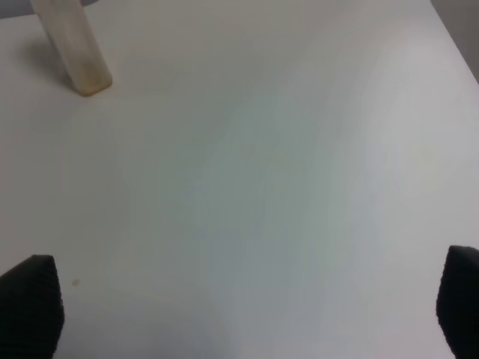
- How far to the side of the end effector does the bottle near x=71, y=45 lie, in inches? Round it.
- About 7 in left, I think.
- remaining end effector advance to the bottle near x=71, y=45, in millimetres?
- 380 mm more.
